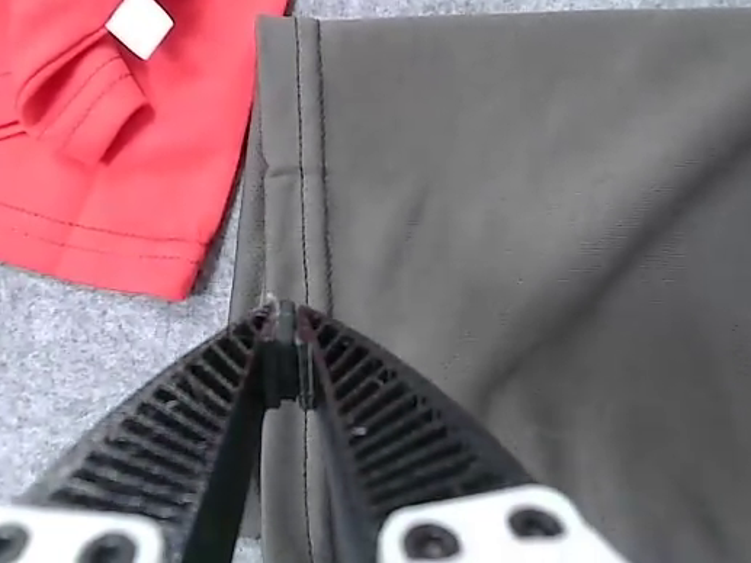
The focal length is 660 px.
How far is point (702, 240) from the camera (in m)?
0.18
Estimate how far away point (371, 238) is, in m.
0.19
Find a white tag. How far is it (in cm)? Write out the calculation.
Pixel: (140, 21)
Endpoints: (117, 6), (162, 39)
Span in pixels = sqrt((162 - 117)^2 + (39 - 6)^2) = 56 px
Real span: about 1.6 cm
Distance from the camera = focal length * real span / span in pixels = 660 * 1.6 / 56 = 18.9 cm
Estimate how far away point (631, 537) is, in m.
0.17
